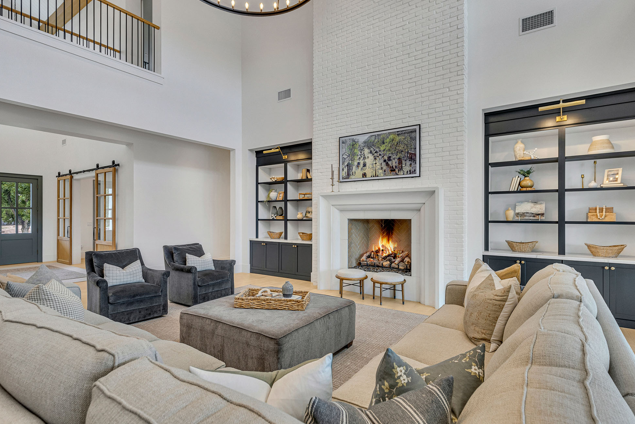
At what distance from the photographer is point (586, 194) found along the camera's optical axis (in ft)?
13.6

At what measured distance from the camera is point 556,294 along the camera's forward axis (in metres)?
1.48

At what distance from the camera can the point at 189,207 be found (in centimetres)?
683

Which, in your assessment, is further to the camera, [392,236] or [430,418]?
[392,236]

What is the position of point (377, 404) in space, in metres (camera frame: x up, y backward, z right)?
(-0.47, -0.79, 0.15)

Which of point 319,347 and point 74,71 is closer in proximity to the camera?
point 319,347

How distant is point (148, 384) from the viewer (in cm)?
62

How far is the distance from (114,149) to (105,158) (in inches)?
18.4

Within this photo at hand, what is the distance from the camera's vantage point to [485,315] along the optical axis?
6.53ft

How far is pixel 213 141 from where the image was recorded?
6.33 metres

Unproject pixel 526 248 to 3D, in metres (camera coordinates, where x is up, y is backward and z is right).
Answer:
(-0.47, -4.21, 2.63)

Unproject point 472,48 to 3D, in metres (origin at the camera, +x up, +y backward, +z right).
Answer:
(2.21, -4.57, 2.09)

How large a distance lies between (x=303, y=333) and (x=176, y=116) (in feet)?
15.7

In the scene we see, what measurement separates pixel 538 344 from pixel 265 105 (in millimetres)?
6426

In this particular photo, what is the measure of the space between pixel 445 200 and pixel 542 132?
57.8 inches

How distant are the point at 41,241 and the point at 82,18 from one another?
5586 mm

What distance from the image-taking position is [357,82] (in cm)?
531

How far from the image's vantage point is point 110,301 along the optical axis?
3331 millimetres

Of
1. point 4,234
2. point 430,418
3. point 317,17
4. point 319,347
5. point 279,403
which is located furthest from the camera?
point 4,234

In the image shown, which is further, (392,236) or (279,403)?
(392,236)

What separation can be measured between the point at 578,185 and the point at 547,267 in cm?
254

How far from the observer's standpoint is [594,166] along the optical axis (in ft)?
13.5

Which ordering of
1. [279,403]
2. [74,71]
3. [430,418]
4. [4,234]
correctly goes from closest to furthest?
[430,418] → [279,403] → [74,71] → [4,234]
